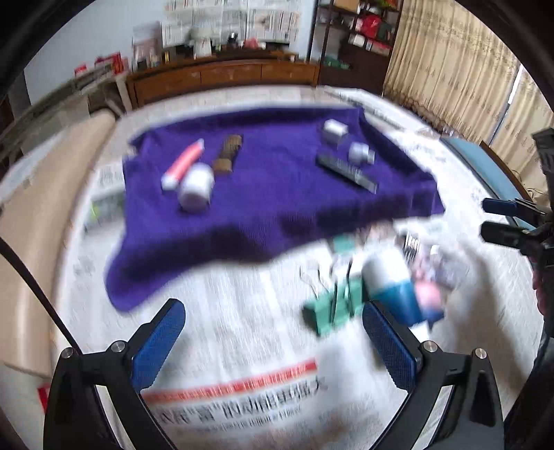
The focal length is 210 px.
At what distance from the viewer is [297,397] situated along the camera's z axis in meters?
0.113

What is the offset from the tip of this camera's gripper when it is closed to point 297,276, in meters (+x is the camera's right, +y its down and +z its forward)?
(0.019, -0.007, 0.033)

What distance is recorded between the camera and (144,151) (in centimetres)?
19.4

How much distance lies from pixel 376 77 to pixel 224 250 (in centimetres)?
296.5

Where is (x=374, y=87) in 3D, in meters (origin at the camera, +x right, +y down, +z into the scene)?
(1.290, -1.960, 1.958)

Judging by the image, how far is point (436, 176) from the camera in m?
0.280

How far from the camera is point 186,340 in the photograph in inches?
5.06

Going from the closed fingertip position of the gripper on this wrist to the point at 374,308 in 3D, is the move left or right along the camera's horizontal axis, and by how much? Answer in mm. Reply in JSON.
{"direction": "right", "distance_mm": 52}

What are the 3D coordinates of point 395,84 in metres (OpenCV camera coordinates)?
(1.529, -1.968, 1.799)

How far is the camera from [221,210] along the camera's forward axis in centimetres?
18.9

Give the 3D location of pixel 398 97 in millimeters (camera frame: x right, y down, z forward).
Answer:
(1583, -1819, 1885)

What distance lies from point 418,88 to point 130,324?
9.722 ft

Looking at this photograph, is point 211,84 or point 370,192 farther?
point 211,84

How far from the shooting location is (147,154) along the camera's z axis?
0.623ft

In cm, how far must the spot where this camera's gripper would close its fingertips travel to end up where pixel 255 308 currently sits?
2.5

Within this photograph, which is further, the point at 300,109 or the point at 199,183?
the point at 300,109

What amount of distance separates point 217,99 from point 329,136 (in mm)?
286

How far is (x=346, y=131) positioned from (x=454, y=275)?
0.227 meters

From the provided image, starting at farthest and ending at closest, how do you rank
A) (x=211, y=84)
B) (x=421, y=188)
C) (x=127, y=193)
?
(x=211, y=84) → (x=421, y=188) → (x=127, y=193)

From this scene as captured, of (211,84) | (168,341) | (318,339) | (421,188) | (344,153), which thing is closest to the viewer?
(168,341)

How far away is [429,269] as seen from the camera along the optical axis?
0.509 feet

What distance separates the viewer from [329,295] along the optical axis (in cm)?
14.1

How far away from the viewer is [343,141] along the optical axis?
26.8 centimetres

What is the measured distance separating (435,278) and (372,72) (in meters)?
2.857

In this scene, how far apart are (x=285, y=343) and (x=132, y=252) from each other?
0.125 meters

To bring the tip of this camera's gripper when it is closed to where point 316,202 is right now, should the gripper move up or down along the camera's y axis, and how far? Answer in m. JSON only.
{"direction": "up", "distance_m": 0.064}
